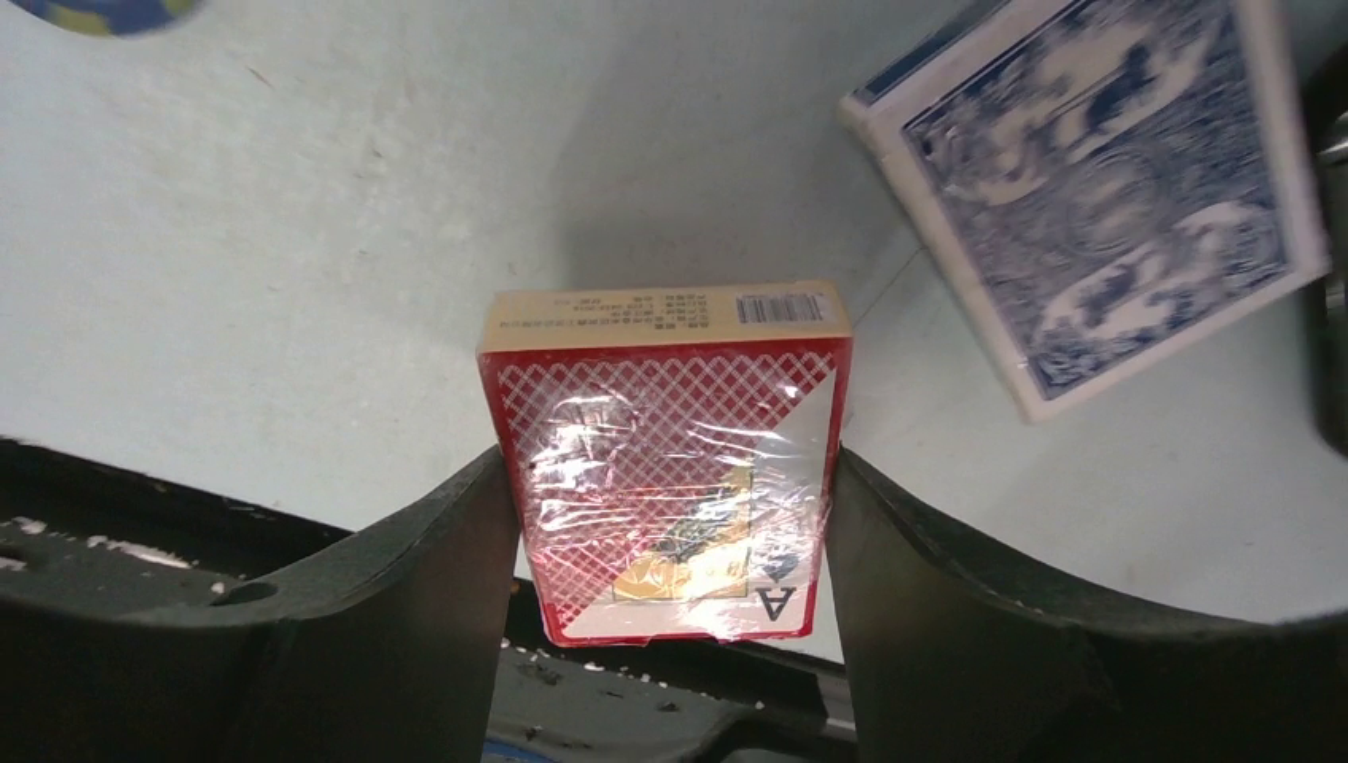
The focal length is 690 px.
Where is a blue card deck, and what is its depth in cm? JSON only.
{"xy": [1113, 191], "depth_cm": 12.9}
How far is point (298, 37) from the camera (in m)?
0.121
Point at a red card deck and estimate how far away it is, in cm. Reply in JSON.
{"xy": [660, 398], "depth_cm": 12.3}
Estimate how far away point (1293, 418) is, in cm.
19.3
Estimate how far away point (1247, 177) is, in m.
0.129
